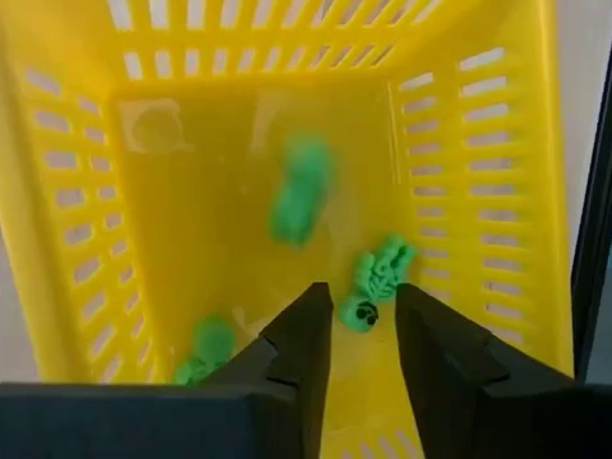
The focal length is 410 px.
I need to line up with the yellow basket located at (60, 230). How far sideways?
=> The horizontal offset in the image from the tool tip to the yellow basket located at (60, 230) is 5.7 centimeters to the left.
